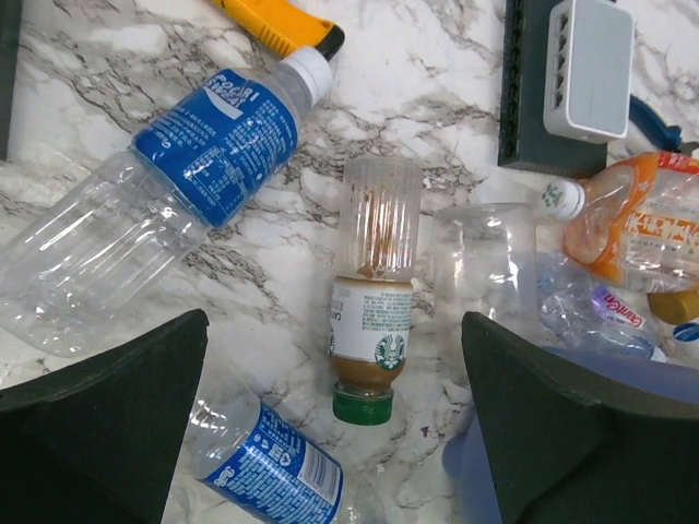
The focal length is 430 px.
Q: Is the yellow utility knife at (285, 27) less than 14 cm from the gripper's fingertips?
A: No
